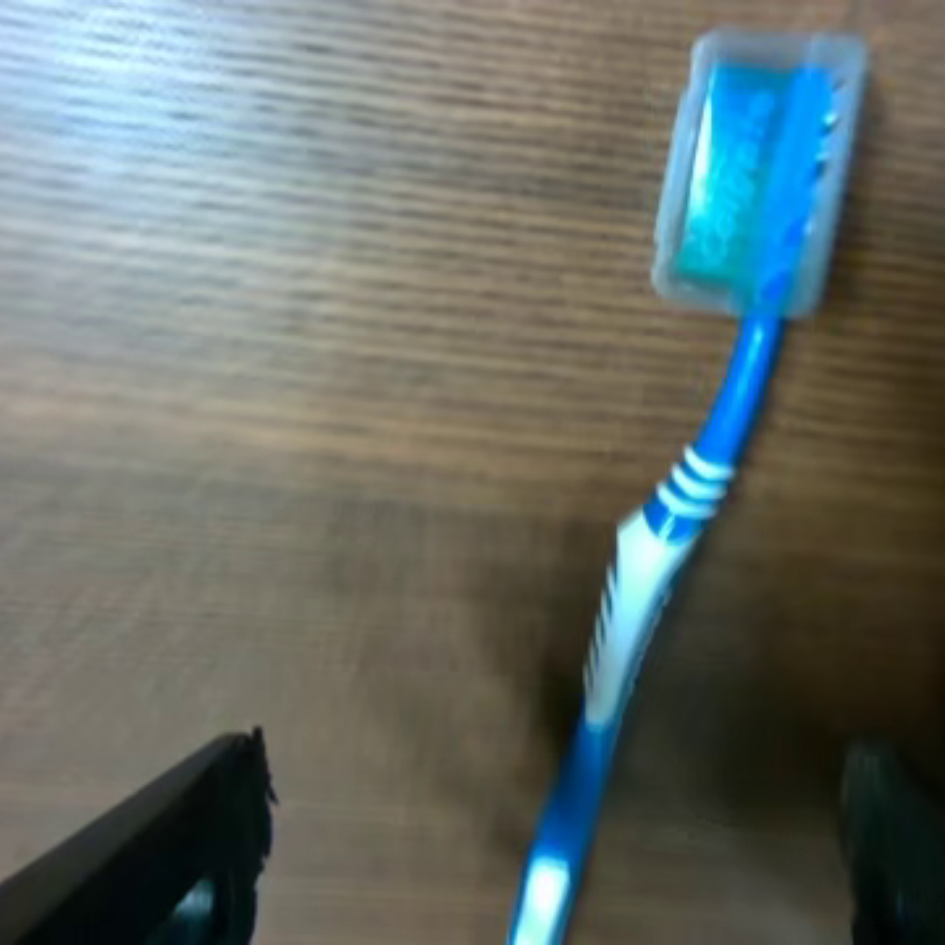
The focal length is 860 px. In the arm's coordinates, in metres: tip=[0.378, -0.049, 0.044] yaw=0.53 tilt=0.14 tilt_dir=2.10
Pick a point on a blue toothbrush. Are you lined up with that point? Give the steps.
Blue toothbrush: pixel (773, 221)
Where the gripper would land: (556, 572)
Offset right in the picture ≈ 0.030 m
Offset up in the picture ≈ 0.059 m
Picture right, in the arm's axes = (cos(yaw), sin(yaw)) = (cos(0.53), sin(0.53)) = (0.863, 0.506)
Picture up, in the arm's axes = (-sin(yaw), cos(yaw)) = (-0.506, 0.863)
Move = offset right × picture right + offset up × picture up = 0.030 × (0.863, 0.506) + 0.059 × (-0.506, 0.863) = (-0.004, 0.066) m
Goal = tip + move = (0.378, -0.049) + (-0.004, 0.066) = (0.374, 0.017) m
Distance to move = √((-0.004)² + 0.066²) = 0.066 m
Lined up (within 0.02 m)? 0.066 ≥ 0.02, so no
